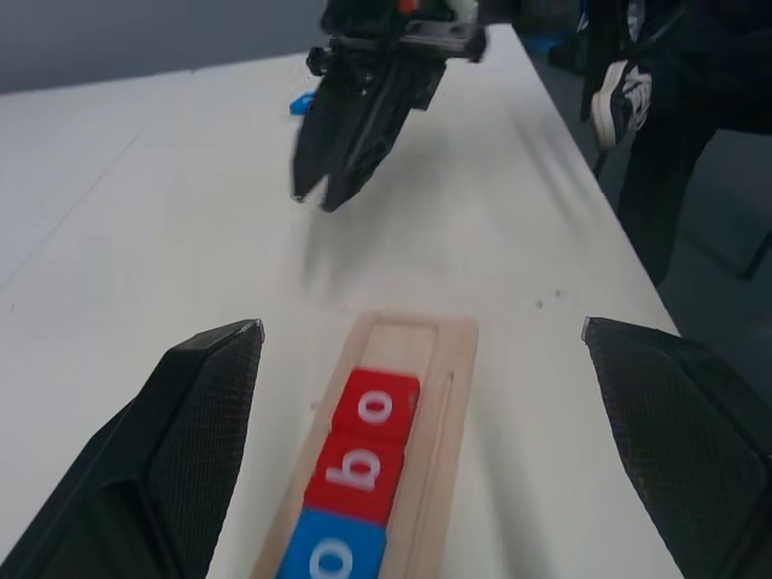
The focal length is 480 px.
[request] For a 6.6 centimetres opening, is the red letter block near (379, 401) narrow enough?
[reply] yes
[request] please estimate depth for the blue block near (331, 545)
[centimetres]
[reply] about 14.6 centimetres
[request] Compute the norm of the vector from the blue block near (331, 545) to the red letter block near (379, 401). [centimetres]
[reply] about 5.2 centimetres
